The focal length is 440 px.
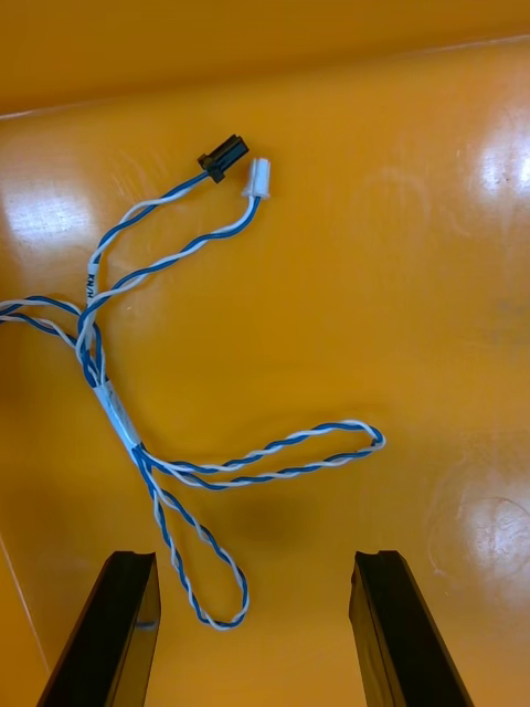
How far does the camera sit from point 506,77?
0.097 m

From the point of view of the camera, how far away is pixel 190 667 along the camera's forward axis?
15.1 cm

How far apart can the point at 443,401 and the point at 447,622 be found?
79 mm

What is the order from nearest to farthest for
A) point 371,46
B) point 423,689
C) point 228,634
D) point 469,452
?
point 423,689
point 371,46
point 469,452
point 228,634

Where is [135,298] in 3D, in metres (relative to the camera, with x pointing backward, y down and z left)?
(-0.115, -0.014, 0.032)

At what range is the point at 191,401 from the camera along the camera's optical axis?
0.123 m

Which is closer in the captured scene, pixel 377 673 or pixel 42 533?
pixel 377 673

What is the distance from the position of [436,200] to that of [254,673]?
16.3 cm

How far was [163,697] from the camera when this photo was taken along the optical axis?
15.6 centimetres

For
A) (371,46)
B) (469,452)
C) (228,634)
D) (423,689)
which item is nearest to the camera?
(423,689)

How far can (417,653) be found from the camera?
0.242 ft

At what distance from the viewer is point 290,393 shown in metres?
0.121

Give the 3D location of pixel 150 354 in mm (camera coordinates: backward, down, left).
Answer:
(-119, 0, 29)

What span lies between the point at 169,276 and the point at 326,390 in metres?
0.052

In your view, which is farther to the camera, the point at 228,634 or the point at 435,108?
the point at 228,634

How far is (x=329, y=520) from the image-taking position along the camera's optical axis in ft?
0.433

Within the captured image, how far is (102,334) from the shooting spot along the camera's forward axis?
0.387 feet

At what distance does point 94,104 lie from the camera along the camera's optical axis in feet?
0.333

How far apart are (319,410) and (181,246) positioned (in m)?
0.058

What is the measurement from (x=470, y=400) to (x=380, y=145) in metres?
0.071

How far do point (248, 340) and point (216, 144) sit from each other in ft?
0.161

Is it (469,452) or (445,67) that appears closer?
(445,67)

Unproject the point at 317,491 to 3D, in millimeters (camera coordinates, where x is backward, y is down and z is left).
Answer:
(-129, 41, -18)
